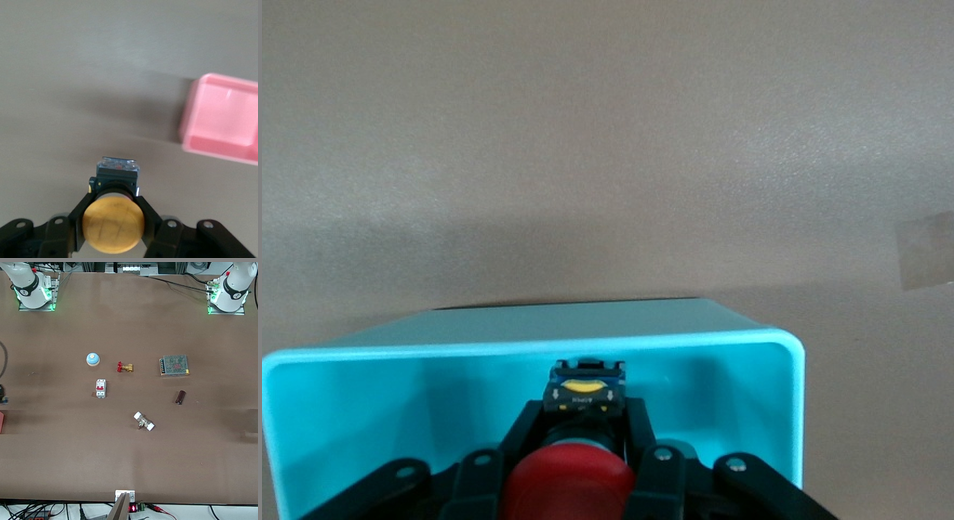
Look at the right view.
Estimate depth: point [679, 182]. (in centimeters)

17.2 centimeters.

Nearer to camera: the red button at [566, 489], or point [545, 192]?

The red button at [566, 489].

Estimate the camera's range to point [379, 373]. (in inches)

6.1 inches.

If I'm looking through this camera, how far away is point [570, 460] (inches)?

4.2 inches.

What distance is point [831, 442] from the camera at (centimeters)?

18.8 centimeters.

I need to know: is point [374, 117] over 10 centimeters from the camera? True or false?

True.

